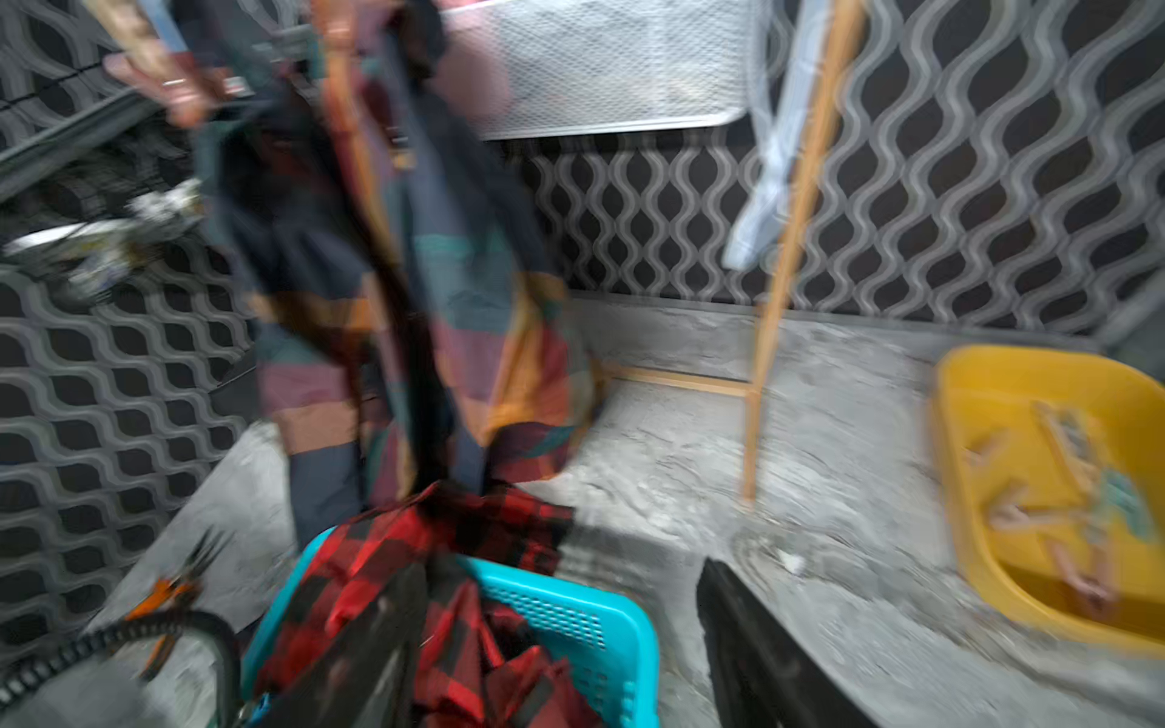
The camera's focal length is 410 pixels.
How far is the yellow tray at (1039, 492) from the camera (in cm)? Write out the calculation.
True size ≈ 25.1 cm
Edge pixels: (1047, 349), (1047, 632)
Size in the image = 632 − 349 = 283 px
Depth = focal length × true size / size in the image = 410 × 25.1 / 283 = 36.4 cm
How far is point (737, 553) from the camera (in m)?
0.419
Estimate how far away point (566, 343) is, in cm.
31.6
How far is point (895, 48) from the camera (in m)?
0.374
